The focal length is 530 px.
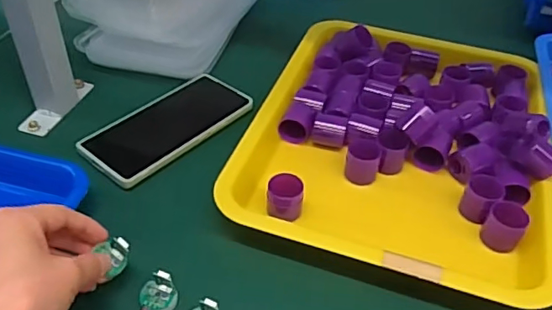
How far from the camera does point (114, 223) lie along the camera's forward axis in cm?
41.7

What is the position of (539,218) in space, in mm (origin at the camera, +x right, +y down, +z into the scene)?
(203, 49, 413)

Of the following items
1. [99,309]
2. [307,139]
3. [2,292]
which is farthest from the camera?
[307,139]

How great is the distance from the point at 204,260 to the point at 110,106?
21.3 cm

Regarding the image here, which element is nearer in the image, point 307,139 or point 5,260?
point 5,260

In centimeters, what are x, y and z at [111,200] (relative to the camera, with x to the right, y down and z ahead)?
(-13.6, 3.8, 43.7)

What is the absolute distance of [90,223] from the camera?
36.8cm

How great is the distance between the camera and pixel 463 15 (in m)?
0.805

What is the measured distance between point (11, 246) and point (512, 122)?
1.354ft

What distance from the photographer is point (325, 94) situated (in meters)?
0.519

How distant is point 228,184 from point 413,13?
504 mm

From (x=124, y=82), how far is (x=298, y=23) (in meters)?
0.259

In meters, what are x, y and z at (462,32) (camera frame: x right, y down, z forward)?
(0.268, -0.176, 0.764)

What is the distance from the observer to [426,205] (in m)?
0.457

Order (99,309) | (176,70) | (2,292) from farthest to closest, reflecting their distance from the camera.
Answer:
1. (176,70)
2. (99,309)
3. (2,292)

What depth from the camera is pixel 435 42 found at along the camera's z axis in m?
0.588

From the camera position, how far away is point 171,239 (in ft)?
1.383

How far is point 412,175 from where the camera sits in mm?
481

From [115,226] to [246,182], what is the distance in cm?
11.1

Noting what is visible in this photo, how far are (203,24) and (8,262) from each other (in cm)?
35.9

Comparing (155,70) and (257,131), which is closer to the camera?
(257,131)

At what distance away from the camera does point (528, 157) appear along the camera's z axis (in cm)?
43.7

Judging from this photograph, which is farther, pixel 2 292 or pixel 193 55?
pixel 193 55
